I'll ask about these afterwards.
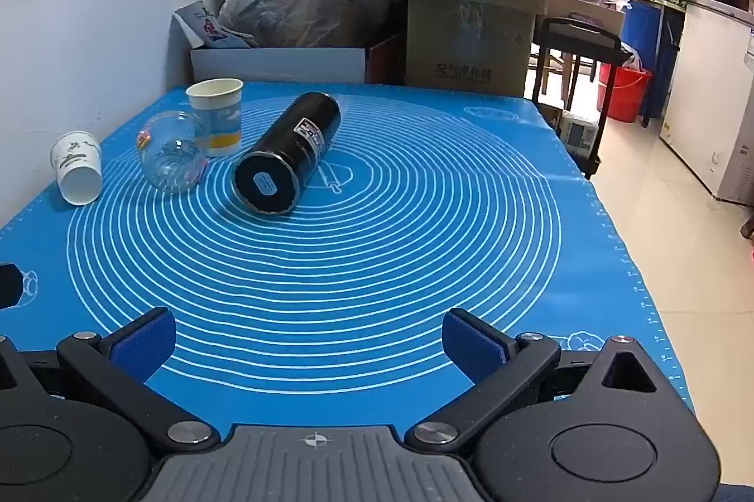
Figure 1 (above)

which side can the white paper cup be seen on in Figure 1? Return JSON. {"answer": "left"}
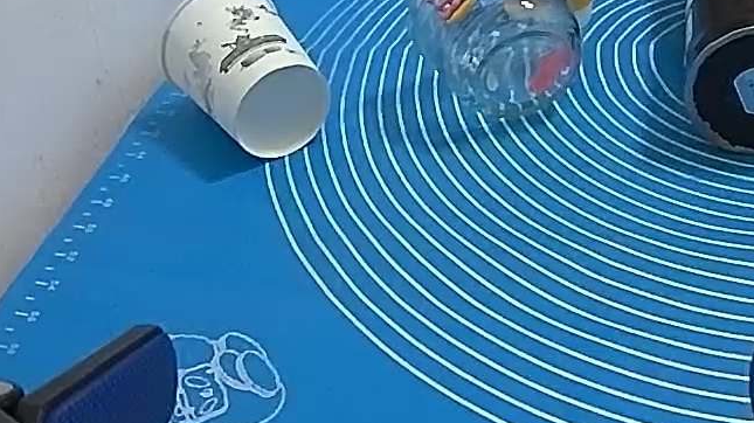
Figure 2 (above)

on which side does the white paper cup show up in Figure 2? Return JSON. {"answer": "left"}
